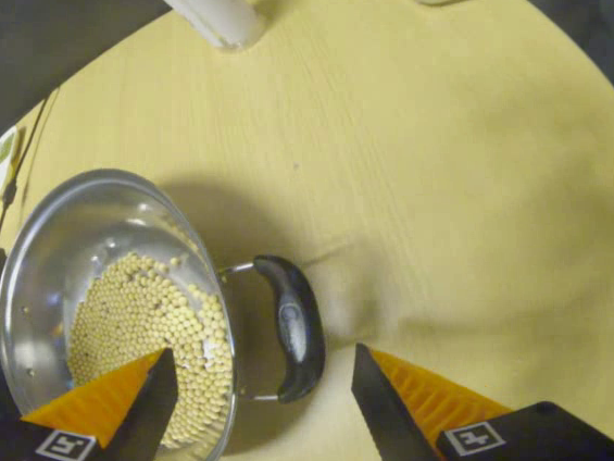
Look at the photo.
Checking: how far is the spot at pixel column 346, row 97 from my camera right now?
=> That's 25.2 centimetres.
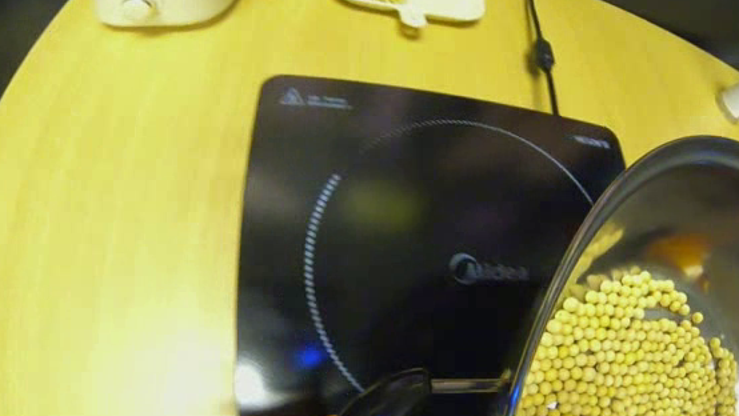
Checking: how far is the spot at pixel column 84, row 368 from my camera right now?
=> That's 18.7 centimetres.
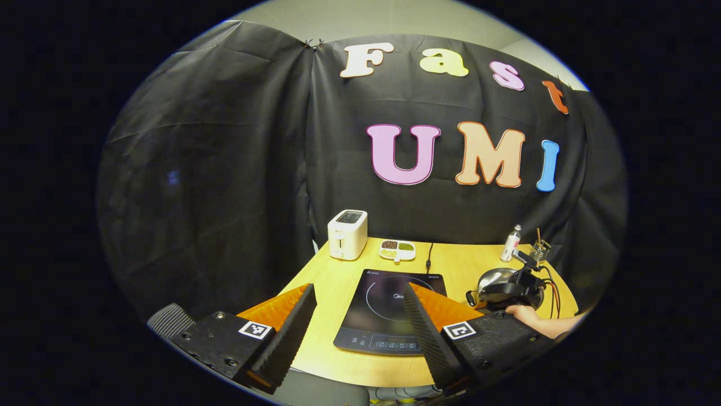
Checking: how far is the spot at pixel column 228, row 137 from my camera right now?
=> That's 43.2 centimetres.
